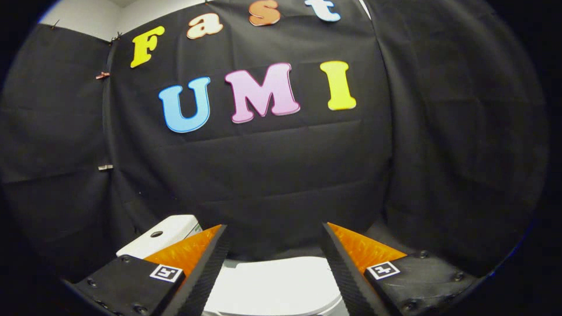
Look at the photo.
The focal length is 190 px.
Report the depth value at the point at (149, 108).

roughly 0.94 meters

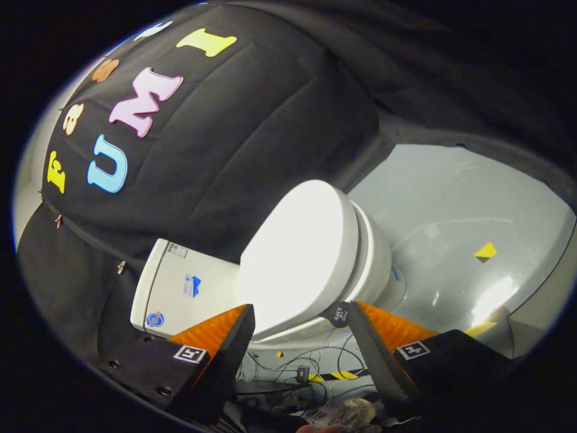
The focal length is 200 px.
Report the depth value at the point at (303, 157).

roughly 0.87 meters

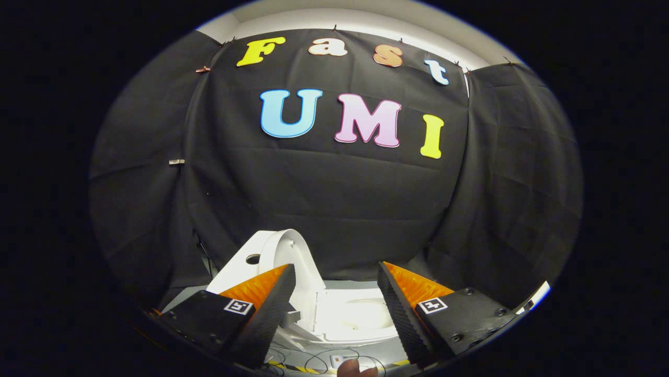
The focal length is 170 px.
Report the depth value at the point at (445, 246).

roughly 1.02 meters

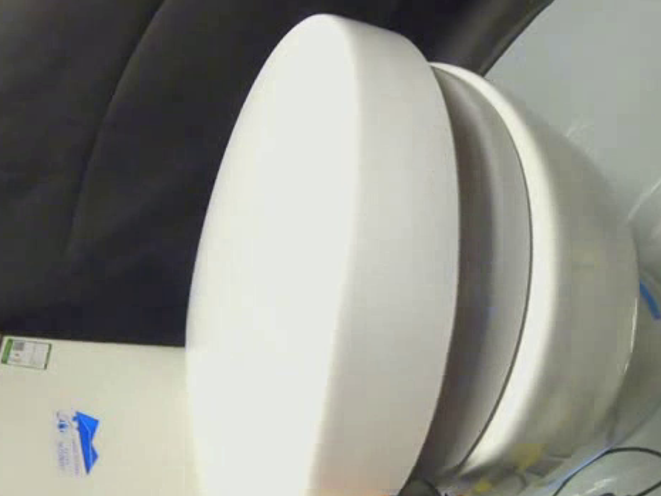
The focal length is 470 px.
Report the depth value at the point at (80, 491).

roughly 0.35 meters

